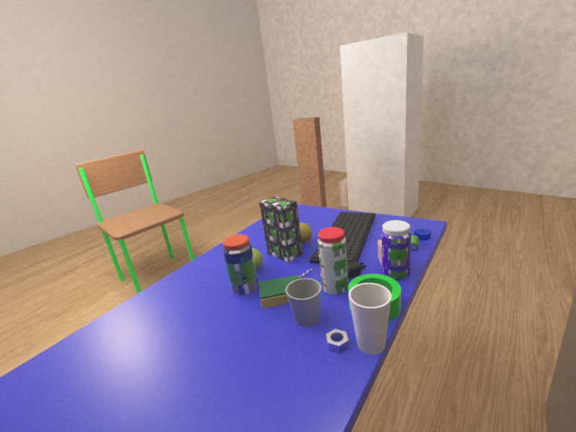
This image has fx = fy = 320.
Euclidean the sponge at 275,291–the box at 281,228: 20 centimetres.
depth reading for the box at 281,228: 88 centimetres.
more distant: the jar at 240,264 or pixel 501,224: Pixel 501,224.
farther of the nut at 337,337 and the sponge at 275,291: The sponge.
